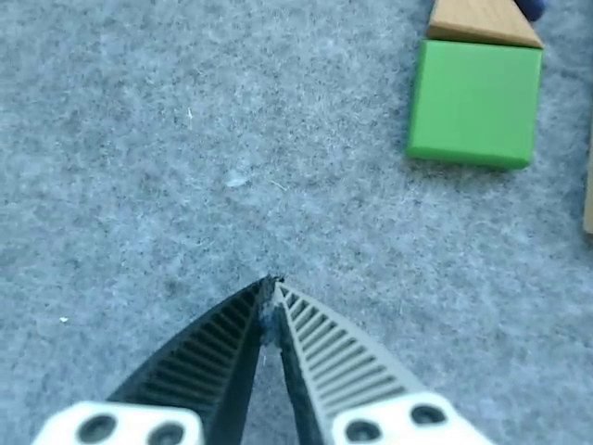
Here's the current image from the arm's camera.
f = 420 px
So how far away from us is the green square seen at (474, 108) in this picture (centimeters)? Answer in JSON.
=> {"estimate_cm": 12.1}
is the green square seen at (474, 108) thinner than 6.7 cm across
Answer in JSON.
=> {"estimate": true}
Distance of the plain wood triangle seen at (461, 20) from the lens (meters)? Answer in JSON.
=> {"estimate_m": 0.125}
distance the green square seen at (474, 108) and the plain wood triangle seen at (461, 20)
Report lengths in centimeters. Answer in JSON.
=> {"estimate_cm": 2.7}
